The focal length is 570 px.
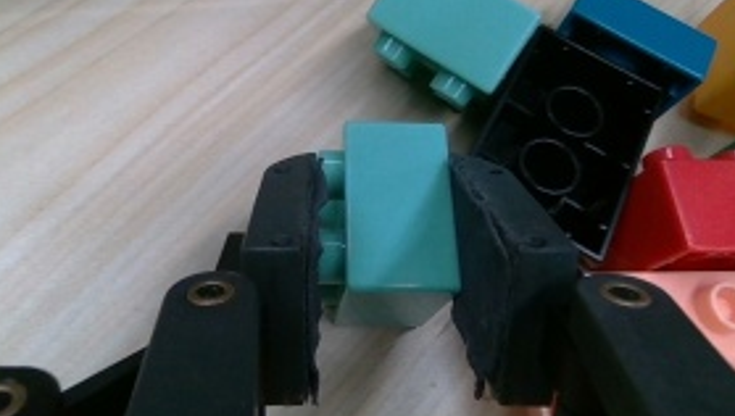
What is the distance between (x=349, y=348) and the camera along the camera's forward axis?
12.1 cm

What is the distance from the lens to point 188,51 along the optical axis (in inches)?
5.57

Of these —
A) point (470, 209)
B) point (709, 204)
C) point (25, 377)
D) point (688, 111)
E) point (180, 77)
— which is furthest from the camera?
point (688, 111)

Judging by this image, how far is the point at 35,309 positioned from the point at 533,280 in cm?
9.7

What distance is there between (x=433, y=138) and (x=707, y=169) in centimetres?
5.9

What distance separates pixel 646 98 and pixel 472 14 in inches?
1.80

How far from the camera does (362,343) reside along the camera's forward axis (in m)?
0.12

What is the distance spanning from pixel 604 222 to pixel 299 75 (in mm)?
79

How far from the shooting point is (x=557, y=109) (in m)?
0.13

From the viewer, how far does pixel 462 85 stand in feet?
0.41

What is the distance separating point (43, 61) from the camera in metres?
0.13

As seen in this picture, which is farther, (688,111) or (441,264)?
(688,111)

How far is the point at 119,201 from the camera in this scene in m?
0.12

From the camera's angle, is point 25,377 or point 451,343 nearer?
point 25,377

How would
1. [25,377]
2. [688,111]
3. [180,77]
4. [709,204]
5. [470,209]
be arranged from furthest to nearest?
[688,111]
[180,77]
[709,204]
[470,209]
[25,377]

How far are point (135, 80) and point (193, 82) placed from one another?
0.046ft

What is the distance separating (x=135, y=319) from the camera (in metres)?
0.12

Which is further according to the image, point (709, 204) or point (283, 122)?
point (283, 122)

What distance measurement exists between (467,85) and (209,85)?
63mm

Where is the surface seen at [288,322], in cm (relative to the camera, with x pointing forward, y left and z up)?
(7.7, 1.1, -1.5)

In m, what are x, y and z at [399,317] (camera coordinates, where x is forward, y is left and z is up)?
(0.115, -0.006, -0.021)

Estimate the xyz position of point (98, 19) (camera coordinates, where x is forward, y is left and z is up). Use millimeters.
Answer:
(140, 69, 48)

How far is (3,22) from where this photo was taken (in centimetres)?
13.6
